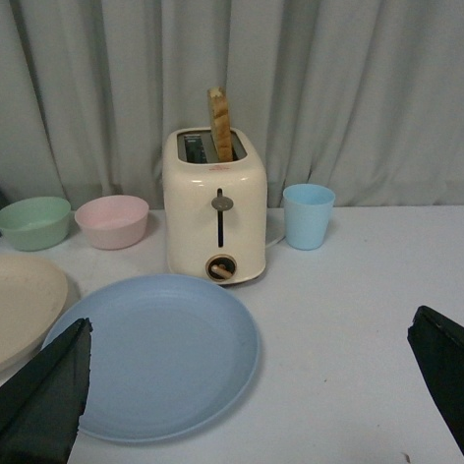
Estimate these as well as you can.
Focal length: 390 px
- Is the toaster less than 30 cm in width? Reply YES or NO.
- YES
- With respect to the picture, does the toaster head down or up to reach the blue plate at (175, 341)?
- down
